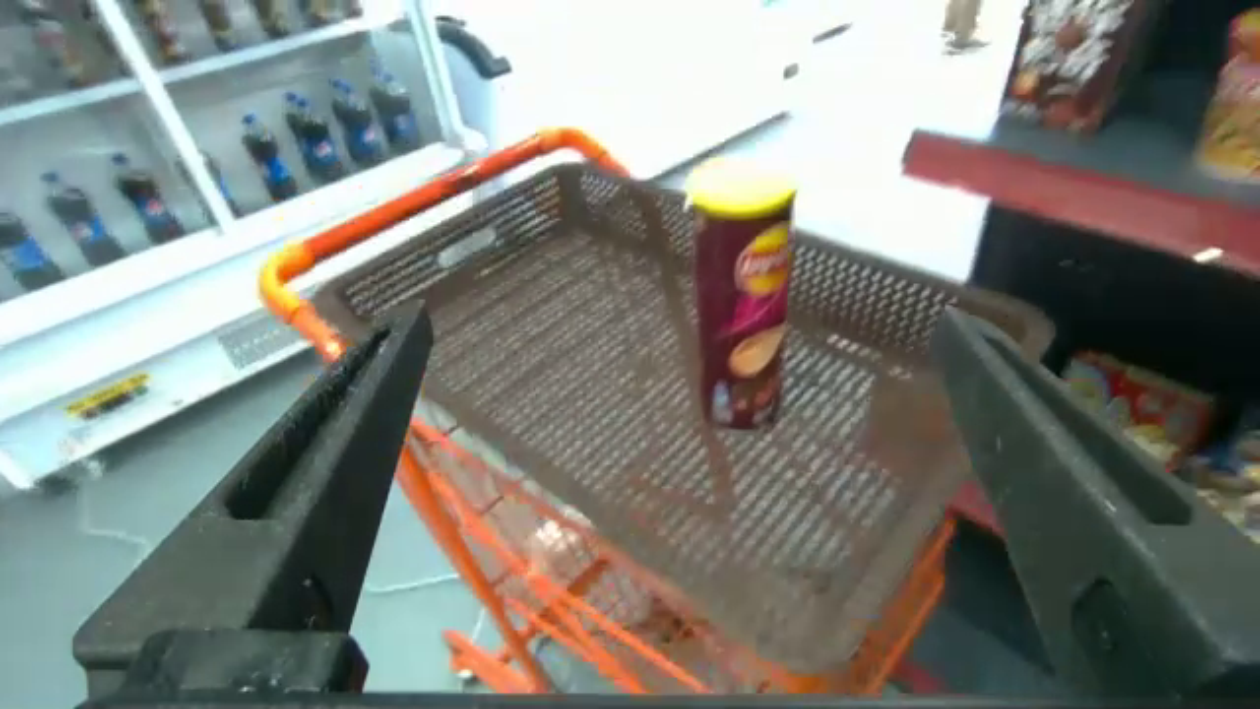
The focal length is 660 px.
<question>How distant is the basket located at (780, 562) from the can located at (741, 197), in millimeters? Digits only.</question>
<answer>241</answer>
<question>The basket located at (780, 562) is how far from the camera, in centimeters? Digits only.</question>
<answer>44.1</answer>
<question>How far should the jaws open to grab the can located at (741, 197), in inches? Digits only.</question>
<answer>2.4</answer>
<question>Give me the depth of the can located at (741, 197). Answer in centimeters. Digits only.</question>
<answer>39.1</answer>
